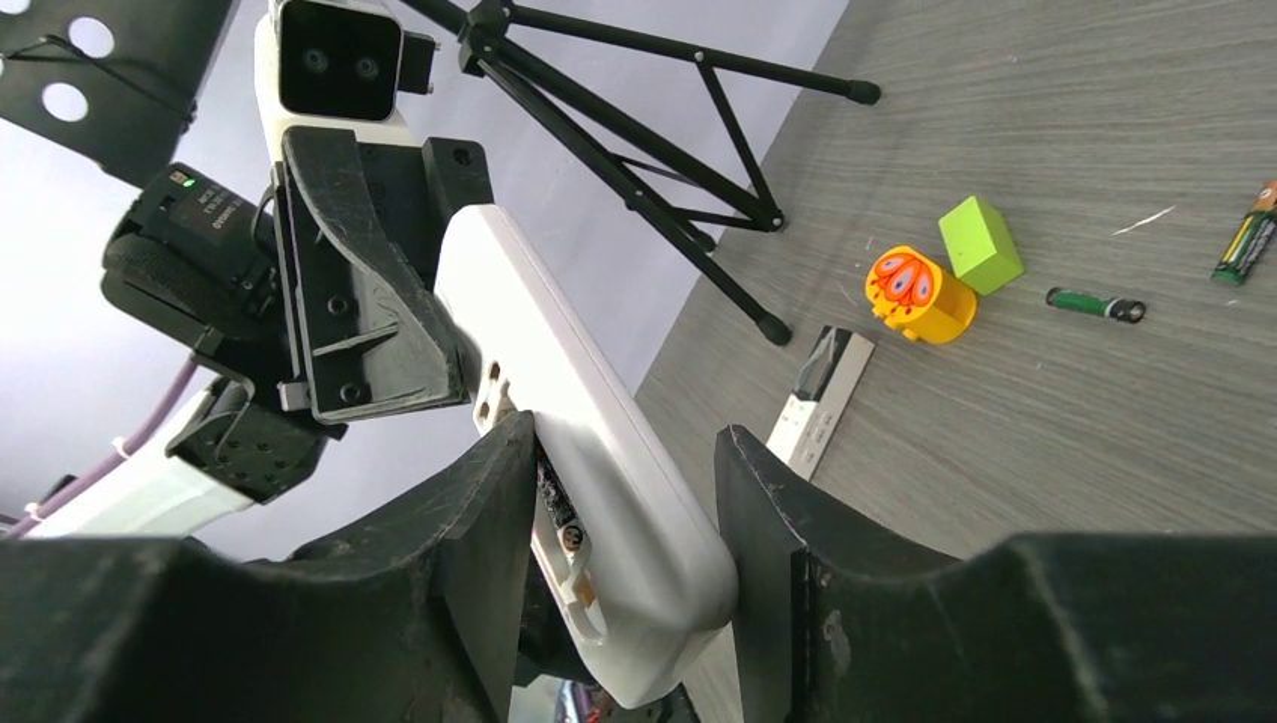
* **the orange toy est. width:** 4 cm
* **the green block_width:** 3 cm
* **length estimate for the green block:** 5 cm
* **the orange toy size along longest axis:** 7 cm
